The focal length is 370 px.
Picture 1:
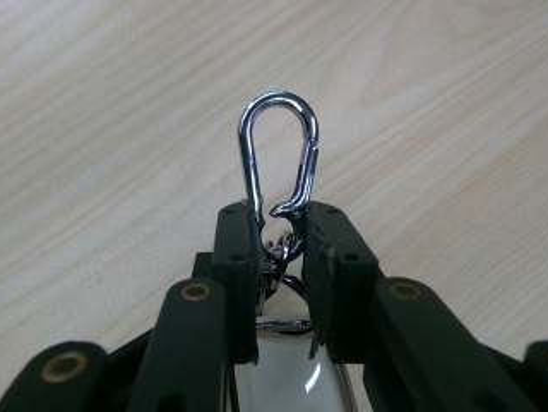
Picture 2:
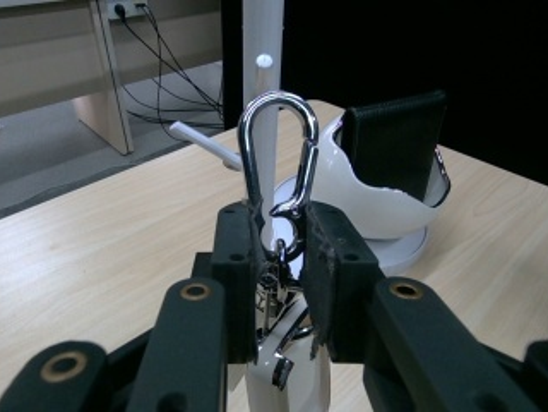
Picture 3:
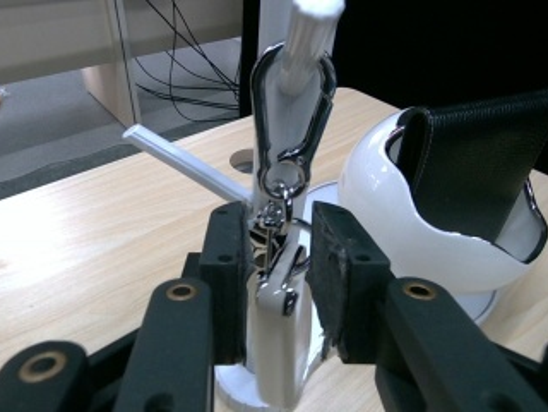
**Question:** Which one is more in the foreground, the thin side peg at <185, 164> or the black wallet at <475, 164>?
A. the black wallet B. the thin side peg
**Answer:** B. the thin side peg

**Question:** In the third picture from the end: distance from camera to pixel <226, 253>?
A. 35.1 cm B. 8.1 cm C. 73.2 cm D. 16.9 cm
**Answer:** B. 8.1 cm

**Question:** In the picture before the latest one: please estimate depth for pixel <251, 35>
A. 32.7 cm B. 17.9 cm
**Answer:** B. 17.9 cm

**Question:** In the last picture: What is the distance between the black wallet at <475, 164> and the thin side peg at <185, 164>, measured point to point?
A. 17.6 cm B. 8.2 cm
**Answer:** A. 17.6 cm

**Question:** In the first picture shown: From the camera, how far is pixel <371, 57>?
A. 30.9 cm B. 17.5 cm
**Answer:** B. 17.5 cm

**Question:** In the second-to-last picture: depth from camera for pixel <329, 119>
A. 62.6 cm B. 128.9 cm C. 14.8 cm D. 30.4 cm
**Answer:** A. 62.6 cm

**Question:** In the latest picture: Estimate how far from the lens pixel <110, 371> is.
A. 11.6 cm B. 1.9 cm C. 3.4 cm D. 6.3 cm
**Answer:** D. 6.3 cm

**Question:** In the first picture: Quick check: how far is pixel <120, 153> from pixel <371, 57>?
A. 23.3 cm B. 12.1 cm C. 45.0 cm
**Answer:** B. 12.1 cm

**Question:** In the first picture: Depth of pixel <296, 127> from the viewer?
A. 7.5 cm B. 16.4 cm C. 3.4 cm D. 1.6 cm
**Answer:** B. 16.4 cm

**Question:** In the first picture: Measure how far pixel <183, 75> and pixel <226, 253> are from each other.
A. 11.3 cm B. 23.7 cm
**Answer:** A. 11.3 cm

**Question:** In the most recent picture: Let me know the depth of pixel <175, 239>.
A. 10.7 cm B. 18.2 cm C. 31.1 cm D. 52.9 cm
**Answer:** C. 31.1 cm

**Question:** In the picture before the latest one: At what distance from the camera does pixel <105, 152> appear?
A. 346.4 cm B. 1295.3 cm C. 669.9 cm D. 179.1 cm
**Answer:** D. 179.1 cm

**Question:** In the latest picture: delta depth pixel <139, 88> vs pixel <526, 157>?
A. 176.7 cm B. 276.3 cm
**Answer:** A. 176.7 cm

